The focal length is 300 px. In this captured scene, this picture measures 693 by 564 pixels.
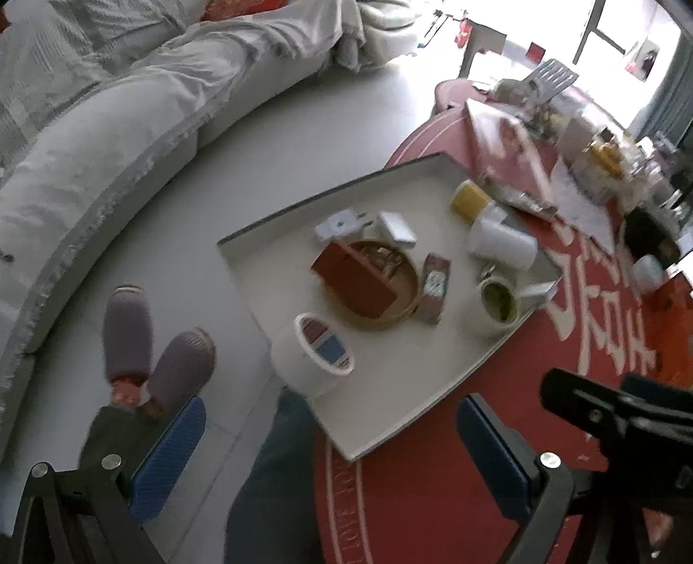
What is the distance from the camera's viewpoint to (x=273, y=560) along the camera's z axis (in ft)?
0.541

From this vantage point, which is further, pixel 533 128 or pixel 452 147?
pixel 533 128

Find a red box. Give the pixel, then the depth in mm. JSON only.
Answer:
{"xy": [355, 283], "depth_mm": 237}

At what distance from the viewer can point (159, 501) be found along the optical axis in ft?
0.208

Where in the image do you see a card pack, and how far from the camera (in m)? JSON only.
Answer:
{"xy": [436, 283], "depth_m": 0.264}

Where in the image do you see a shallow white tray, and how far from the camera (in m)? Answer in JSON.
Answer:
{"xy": [289, 222], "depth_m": 0.283}

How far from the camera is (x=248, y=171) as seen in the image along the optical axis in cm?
99.3

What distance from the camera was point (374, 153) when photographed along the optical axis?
1117 millimetres

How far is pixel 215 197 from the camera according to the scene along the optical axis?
91.8 centimetres

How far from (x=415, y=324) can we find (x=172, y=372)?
0.454 m

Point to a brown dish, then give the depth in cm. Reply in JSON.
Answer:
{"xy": [404, 293], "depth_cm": 25.5}

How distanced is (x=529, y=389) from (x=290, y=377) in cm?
22.5

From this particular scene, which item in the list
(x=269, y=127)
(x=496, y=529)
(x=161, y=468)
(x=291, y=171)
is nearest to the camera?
(x=161, y=468)

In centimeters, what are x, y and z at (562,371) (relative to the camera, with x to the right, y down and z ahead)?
(9.1, 3.4, 9.7)

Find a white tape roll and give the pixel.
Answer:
(314,354)

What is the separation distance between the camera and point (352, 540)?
166 mm

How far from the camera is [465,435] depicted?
0.096m

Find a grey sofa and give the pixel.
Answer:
(94, 139)

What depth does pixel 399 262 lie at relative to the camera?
26.8 centimetres

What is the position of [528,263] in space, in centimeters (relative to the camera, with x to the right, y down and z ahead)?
(19.1, -2.3, 27.2)

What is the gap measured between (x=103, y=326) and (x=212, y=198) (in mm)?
608

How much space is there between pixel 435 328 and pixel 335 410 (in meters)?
0.112

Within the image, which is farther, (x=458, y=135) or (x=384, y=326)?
(x=458, y=135)
